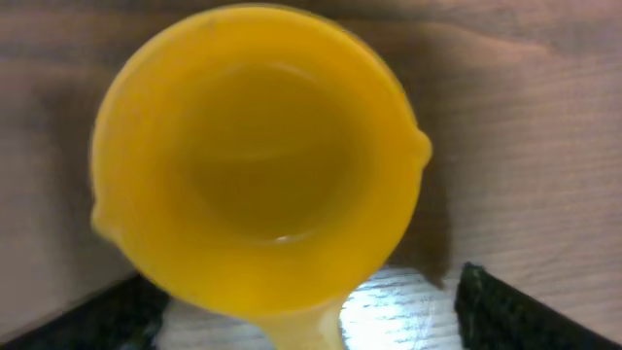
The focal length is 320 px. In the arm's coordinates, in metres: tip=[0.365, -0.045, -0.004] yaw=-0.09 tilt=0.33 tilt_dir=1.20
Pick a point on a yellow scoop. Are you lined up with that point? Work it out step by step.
Yellow scoop: at (259, 155)
Going straight down, the gripper lands at: (310, 287)
Gap right in the image ≈ -0.016 m
Gap up in the image ≈ 0.039 m
Image right, in the arm's axes = (cos(yaw), sin(yaw)) = (cos(-0.09), sin(-0.09)) = (0.996, -0.090)
Image up, in the arm's axes = (-sin(yaw), cos(yaw)) = (0.090, 0.996)
Move = gap right × image right + gap up × image up = -0.016 × (0.996, -0.090) + 0.039 × (0.090, 0.996) = (-0.012, 0.040) m
Goal = tip + move = (0.365, -0.045) + (-0.012, 0.040) = (0.353, -0.005) m
Distance to move = √((-0.012)² + 0.040²) = 0.042 m
Lined up (within 0.02 m)? 0.042 ≥ 0.02, so no
